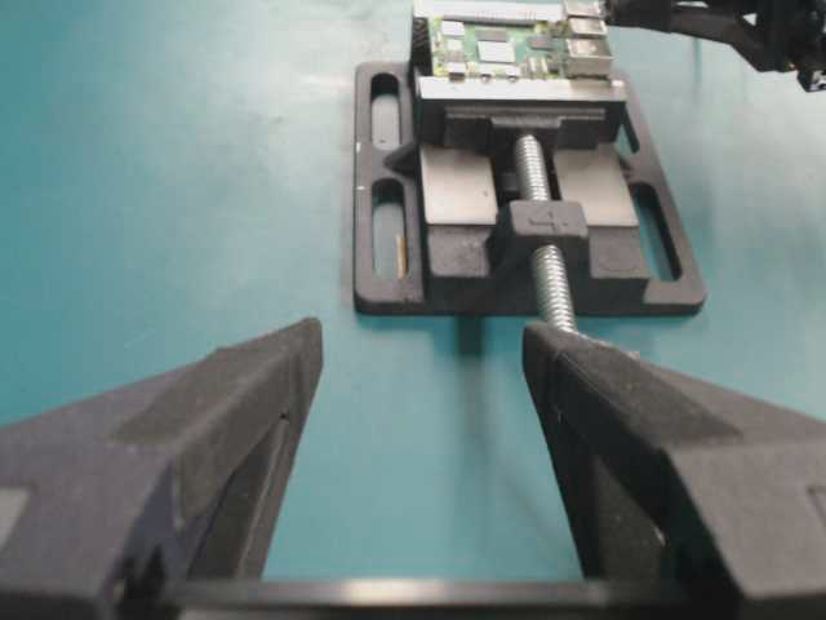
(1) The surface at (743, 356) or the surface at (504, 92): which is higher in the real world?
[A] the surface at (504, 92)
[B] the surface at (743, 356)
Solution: A
